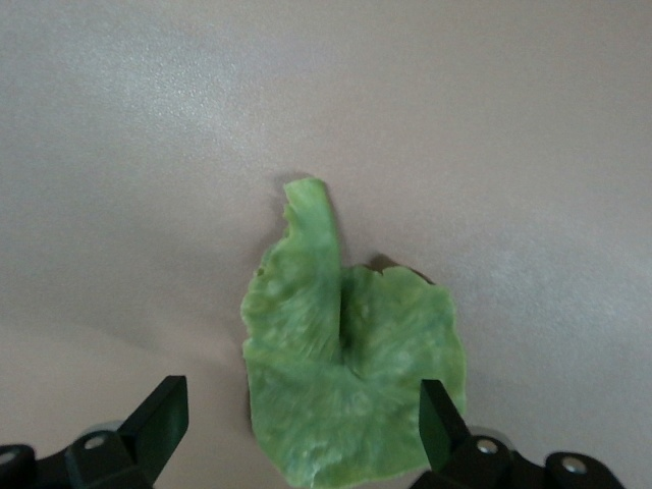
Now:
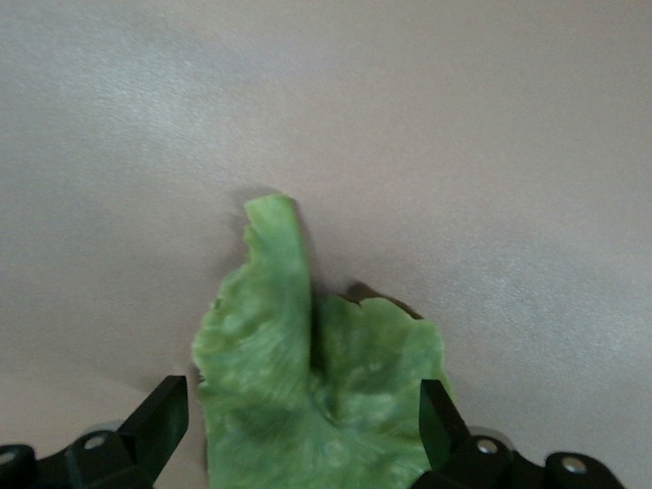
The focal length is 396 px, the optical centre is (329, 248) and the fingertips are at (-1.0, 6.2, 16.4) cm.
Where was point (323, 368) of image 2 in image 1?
[350, 328]
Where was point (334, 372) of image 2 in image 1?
[360, 331]
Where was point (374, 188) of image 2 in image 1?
[394, 172]
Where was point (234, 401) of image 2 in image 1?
[274, 356]
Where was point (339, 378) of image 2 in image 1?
[364, 337]
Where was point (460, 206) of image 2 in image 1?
[470, 187]
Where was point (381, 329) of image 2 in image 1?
[401, 294]
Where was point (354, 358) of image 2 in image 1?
[377, 319]
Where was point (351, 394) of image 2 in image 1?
[375, 351]
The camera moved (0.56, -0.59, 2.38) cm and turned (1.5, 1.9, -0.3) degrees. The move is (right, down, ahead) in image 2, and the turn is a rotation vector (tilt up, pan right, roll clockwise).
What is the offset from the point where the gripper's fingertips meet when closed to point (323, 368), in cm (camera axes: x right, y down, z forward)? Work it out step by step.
Same point in image 1: (350, 328)
Lens distortion: small
Corrected for the turn = (350, 328) rotated by (-1.5, -1.9, 0.3) degrees = (336, 339)
Parallax in y = 339 - 368 = -29 px
Pixels from centre = 339 - 248 = 91 px
Depth = (focal length × move down - pixels from centre × move ahead) / parallax = (396 × (-0.59) - 91 × 2.38) / (-29) = (-233.64 - 216.58) / (-29) = -450.22 / (-29) = 15.5 cm
Right of the camera = (x - centre x) × depth / focal length = (323 - 329) × 15.5 / 396 = -0.2 cm
Down from the camera = (y - centre y) × depth / focal length = (368 - 248) × 15.5 / 396 = 4.7 cm
Offset = (right, down, depth) - fingertips = (-0.2, 4.7, 15.5) - (-1.0, 6.2, 16.4) = (0.8, -1.5, -0.9) cm
Would the fingertips close on that exact spot? maybe
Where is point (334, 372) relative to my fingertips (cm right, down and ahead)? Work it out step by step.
Same point in image 1: (360, 331)
Lens distortion: small
Corrected for the turn = (360, 331) rotated by (-1.5, -1.9, 0.3) degrees = (346, 342)
Parallax in y = 342 - 372 = -30 px
Pixels from centre = 342 - 248 = 94 px
Depth = (focal length × move down - pixels from centre × move ahead) / parallax = (396 × (-0.59) - 94 × 2.38) / (-30) = (-233.64 - 223.72) / (-30) = -457.36 / (-30) = 15.2 cm
Right of the camera = (x - centre x) × depth / focal length = (334 - 329) × 15.2 / 396 = 0.2 cm
Down from the camera = (y - centre y) × depth / focal length = (372 - 248) × 15.2 / 396 = 4.8 cm
Offset = (right, down, depth) - fingertips = (0.2, 4.8, 15.2) - (-1.0, 6.2, 16.4) = (1.2, -1.4, -1.2) cm
Would the fingertips close on that exact spot? maybe
